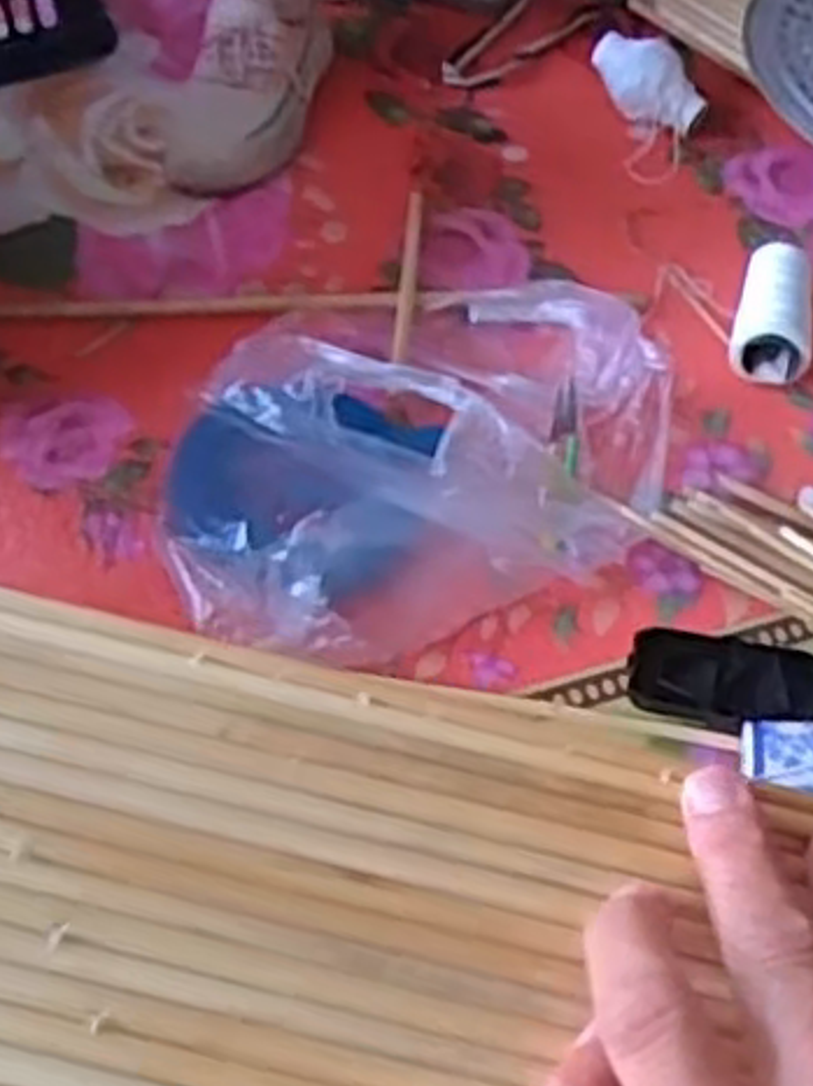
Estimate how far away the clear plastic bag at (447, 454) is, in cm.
82.8
